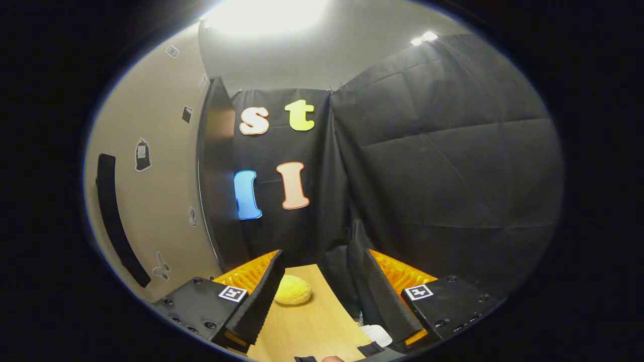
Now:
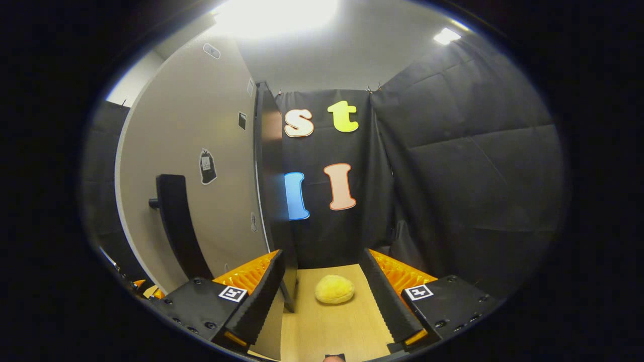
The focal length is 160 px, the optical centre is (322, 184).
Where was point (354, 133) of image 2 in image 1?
[309, 132]
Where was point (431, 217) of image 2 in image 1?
[386, 215]
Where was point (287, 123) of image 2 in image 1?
[242, 121]
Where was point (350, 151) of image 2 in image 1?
[305, 150]
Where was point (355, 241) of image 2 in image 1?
[311, 241]
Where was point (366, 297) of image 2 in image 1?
[325, 298]
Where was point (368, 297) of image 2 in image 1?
[327, 297]
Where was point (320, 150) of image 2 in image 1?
[273, 148]
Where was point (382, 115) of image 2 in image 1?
[338, 114]
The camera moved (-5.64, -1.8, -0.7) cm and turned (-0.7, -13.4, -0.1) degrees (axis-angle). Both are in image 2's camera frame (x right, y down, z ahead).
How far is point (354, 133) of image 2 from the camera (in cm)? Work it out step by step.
Match in image 1: (309, 132)
Lens distortion: too large to triangulate
Depth ≈ 91.6 cm
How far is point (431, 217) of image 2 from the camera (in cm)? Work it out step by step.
Match in image 1: (386, 215)
Lens distortion: too large to triangulate
Depth ≈ 56.6 cm
